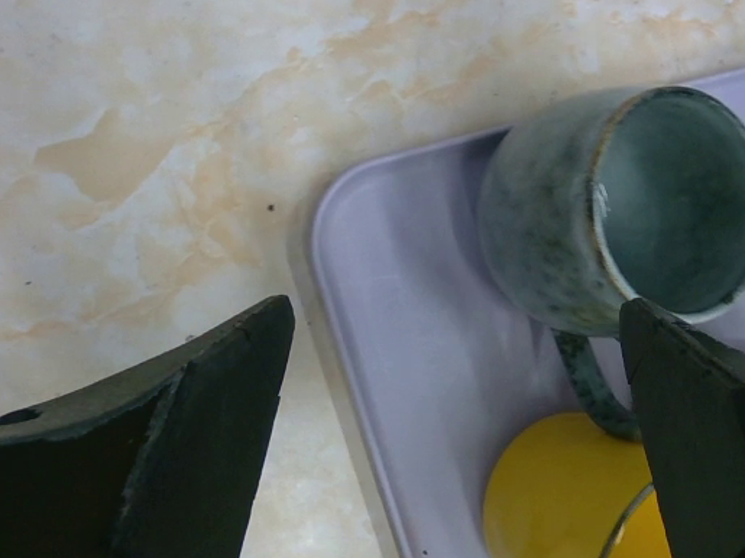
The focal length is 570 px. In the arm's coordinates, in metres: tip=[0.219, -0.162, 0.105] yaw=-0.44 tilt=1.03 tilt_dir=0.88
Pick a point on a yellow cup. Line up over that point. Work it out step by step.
Yellow cup: pixel (572, 518)
Going straight down, the gripper lands at: (377, 309)
Offset right in the image: about 0.055 m
Offset up in the image: about -0.069 m
Image right, in the arm's axes = (cos(yaw), sin(yaw)) = (cos(-0.44), sin(-0.44)) = (0.905, -0.426)
Image up, in the arm's axes = (-sin(yaw), cos(yaw)) = (0.426, 0.905)
Move = offset right * image right + offset up * image up = 0.055 * (0.905, -0.426) + (-0.069) * (0.426, 0.905) = (0.020, -0.086) m
New position = tip + move = (0.219, -0.162) + (0.020, -0.086) = (0.239, -0.248) m
Distance to move = sqrt(0.020^2 + (-0.086)^2) = 0.088 m
Already lined up (within 0.02 m)? 0.088 >= 0.02, so no
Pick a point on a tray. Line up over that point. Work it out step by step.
Tray: pixel (450, 370)
Going straight down, the gripper lands at: (377, 309)
Offset right in the image: about 0.033 m
Offset up in the image: about -0.026 m
Image right, in the arm's axes = (cos(yaw), sin(yaw)) = (cos(-0.44), sin(-0.44)) = (0.905, -0.426)
Image up, in the arm's axes = (-sin(yaw), cos(yaw)) = (0.426, 0.905)
Move = offset right * image right + offset up * image up = 0.033 * (0.905, -0.426) + (-0.026) * (0.426, 0.905) = (0.019, -0.038) m
New position = tip + move = (0.219, -0.162) + (0.019, -0.038) = (0.238, -0.200) m
Distance to move = sqrt(0.019^2 + (-0.038)^2) = 0.042 m
Already lined up (within 0.02 m)? 0.042 >= 0.02, so no
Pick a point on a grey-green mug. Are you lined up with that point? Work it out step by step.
Grey-green mug: pixel (624, 195)
Going straight down, the gripper lands at: (377, 309)
Offset right in the image: about 0.108 m
Offset up in the image: about 0.051 m
Image right, in the arm's axes = (cos(yaw), sin(yaw)) = (cos(-0.44), sin(-0.44)) = (0.905, -0.426)
Image up, in the arm's axes = (-sin(yaw), cos(yaw)) = (0.426, 0.905)
Move = offset right * image right + offset up * image up = 0.108 * (0.905, -0.426) + 0.051 * (0.426, 0.905) = (0.119, 0.000) m
New position = tip + move = (0.219, -0.162) + (0.119, 0.000) = (0.338, -0.162) m
Distance to move = sqrt(0.119^2 + 0.000^2) = 0.119 m
Lined up (within 0.02 m)? 0.119 >= 0.02, so no
